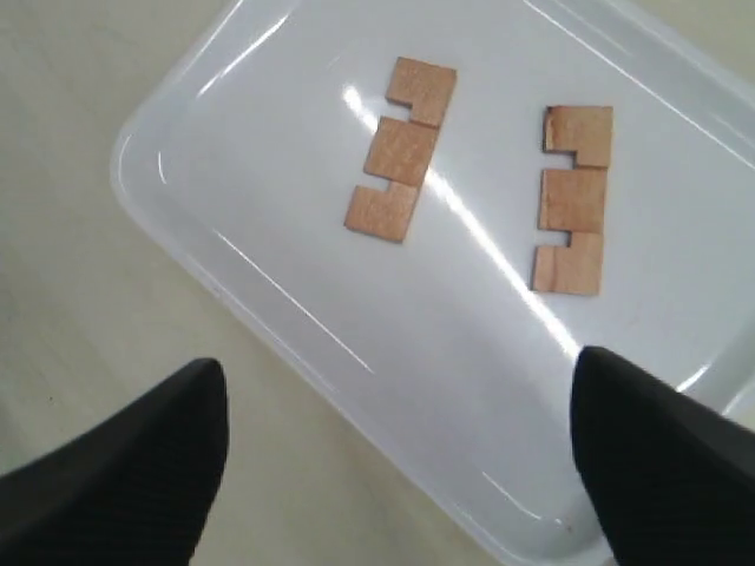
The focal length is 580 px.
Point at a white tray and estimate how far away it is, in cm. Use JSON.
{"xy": [426, 336], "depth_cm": 23.4}
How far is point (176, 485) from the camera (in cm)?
9.8
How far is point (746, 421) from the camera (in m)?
0.22
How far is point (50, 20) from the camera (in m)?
0.27
